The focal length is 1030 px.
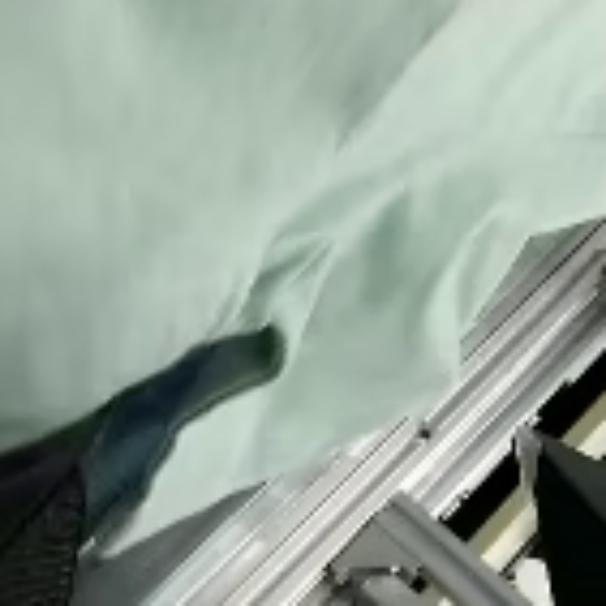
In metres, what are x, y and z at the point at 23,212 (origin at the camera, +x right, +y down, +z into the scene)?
(-0.045, -0.014, 0.165)

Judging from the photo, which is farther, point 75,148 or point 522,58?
point 522,58

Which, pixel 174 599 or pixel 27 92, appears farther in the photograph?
pixel 174 599

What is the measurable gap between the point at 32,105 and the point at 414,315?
0.558ft

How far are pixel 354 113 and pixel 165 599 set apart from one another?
220 mm

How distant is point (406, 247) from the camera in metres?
0.292

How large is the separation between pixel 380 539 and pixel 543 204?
0.600 ft

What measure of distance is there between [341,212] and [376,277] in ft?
0.143

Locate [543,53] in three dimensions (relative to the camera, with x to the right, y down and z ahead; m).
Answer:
(0.067, -0.070, 0.289)

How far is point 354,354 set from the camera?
30.8 cm

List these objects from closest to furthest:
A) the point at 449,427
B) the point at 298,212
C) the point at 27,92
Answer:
1. the point at 27,92
2. the point at 298,212
3. the point at 449,427

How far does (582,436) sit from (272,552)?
1.570 ft

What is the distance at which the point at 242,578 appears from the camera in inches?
16.53

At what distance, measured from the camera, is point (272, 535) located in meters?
0.422

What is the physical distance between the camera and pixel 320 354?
0.304 m

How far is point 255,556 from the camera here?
0.418m

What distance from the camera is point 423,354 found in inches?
12.19

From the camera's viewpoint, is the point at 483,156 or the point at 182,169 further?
the point at 483,156

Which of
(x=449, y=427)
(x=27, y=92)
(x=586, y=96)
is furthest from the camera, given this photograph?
(x=449, y=427)

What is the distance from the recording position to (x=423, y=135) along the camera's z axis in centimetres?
26.4

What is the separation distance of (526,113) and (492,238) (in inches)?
1.53

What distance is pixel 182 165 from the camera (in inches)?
7.43

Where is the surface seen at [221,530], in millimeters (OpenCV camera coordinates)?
(-29, 82, 370)
